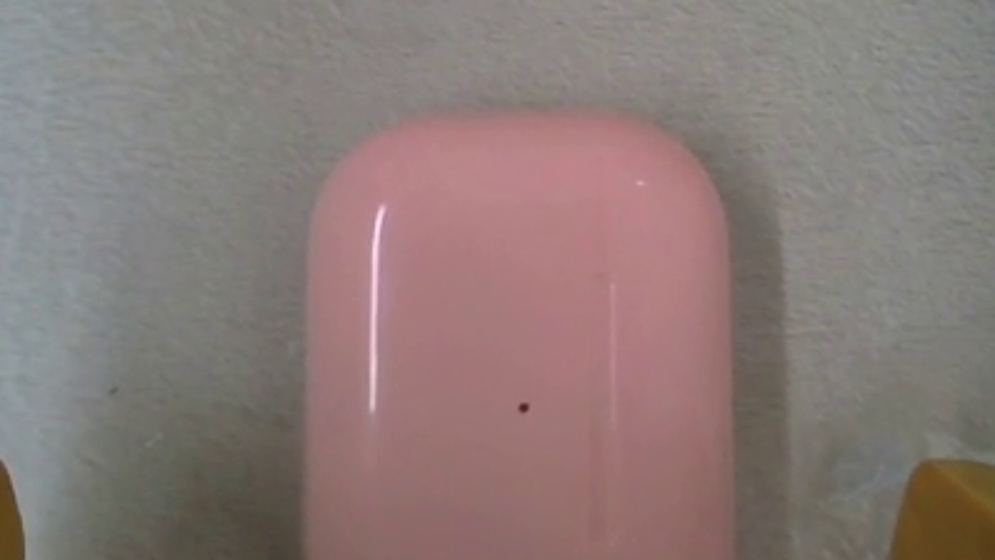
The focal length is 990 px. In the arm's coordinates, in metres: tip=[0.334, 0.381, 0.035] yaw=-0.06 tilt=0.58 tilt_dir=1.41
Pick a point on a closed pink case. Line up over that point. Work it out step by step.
Closed pink case: at (523, 401)
Going straight down, the gripper lands at: (455, 501)
Offset right in the picture ~ 0.006 m
Offset up in the picture ~ 0.009 m
Picture right, in the arm's axes = (cos(yaw), sin(yaw)) = (cos(-0.06), sin(-0.06)) = (0.998, -0.060)
Picture up, in the arm's axes = (-sin(yaw), cos(yaw)) = (0.060, 0.998)
Move = offset right * picture right + offset up * picture up = 0.006 * (0.998, -0.060) + 0.009 * (0.060, 0.998) = (0.007, 0.009) m
Goal = tip + move = (0.334, 0.381) + (0.007, 0.009) = (0.341, 0.390) m
Length of the move = sqrt(0.007**2 + 0.009**2) = 0.011 m
Already lined up (within 0.02 m)? 0.011 < 0.02, so yes
